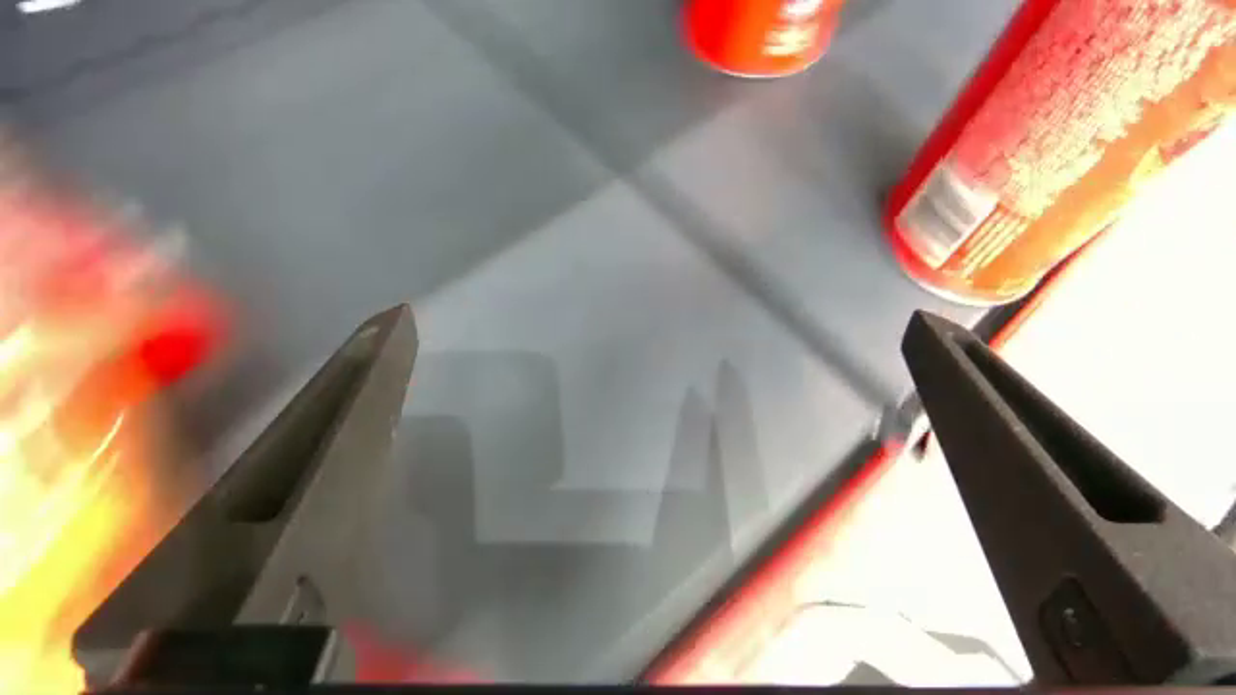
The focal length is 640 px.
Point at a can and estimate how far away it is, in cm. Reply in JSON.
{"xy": [758, 37], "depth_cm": 27.6}
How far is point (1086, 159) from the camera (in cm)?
17.9
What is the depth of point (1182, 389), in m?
0.248
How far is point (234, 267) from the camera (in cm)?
22.5
